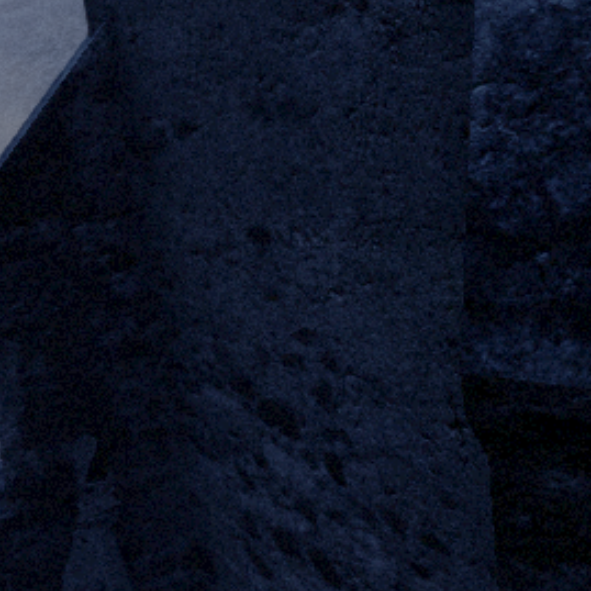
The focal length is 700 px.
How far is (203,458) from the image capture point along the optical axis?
460cm

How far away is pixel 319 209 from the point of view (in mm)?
3292

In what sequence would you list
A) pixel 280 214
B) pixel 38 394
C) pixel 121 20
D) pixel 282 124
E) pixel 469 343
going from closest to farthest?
1. pixel 469 343
2. pixel 282 124
3. pixel 280 214
4. pixel 121 20
5. pixel 38 394

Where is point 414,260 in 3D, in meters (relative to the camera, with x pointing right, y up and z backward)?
(0.47, 0.17, -3.07)

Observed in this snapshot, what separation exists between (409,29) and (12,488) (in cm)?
349

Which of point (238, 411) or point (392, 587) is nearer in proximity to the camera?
point (392, 587)

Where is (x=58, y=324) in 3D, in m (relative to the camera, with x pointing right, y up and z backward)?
(-1.42, -0.16, -4.12)

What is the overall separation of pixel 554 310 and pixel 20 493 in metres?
3.62

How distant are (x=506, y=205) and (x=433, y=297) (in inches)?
45.8

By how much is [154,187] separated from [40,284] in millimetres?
876

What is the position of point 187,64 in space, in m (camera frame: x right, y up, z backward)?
(-0.56, 1.21, -3.50)

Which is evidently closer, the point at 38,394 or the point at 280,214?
the point at 280,214

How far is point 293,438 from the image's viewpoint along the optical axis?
3.97 meters

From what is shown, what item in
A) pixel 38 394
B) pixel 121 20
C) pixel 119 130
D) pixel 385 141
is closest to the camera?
pixel 385 141

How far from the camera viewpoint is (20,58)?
95.6 feet

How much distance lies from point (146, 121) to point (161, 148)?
0.62ft

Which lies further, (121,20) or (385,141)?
(121,20)

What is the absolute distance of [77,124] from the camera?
151 inches

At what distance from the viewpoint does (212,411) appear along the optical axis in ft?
14.4

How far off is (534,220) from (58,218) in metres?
2.85

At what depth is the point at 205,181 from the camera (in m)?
3.73

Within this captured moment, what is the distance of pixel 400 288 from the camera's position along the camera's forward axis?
3166 mm

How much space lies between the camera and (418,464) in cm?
347
